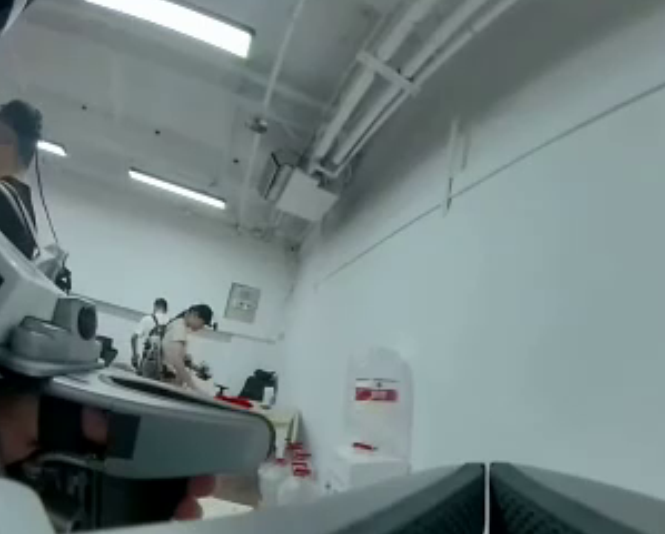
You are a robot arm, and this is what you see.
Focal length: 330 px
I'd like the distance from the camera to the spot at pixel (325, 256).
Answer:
Approximately 13.0 ft
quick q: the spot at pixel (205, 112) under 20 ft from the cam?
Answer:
Yep
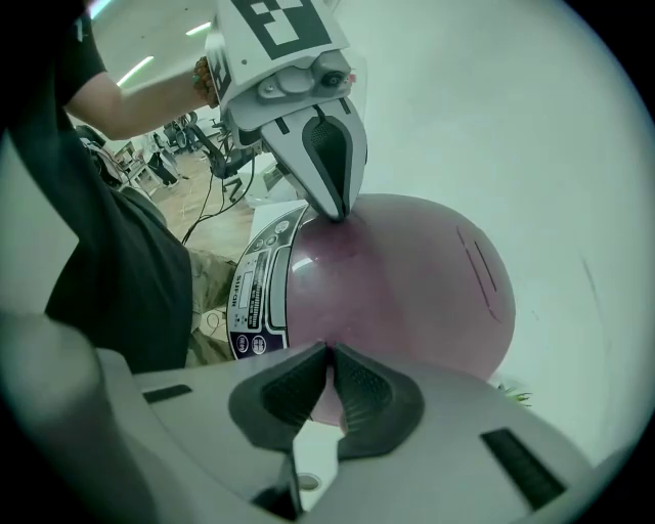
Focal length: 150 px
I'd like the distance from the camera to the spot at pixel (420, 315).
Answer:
Approximately 0.4 ft
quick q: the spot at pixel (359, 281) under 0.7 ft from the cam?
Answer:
Yep
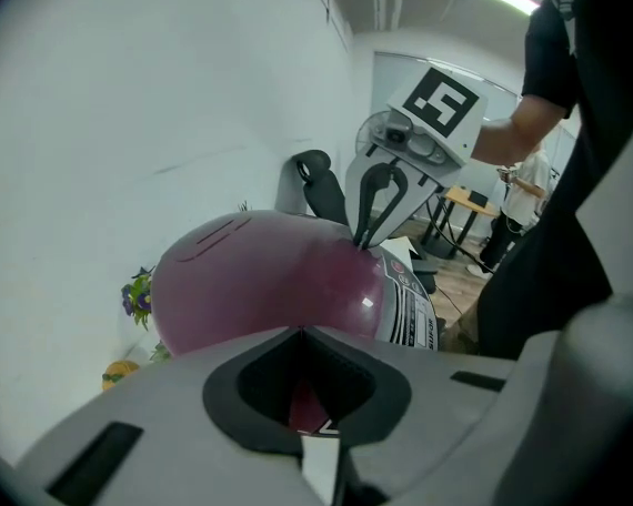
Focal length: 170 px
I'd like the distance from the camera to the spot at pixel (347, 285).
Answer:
Approximately 0.5 ft
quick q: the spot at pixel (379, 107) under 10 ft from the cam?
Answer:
Yep
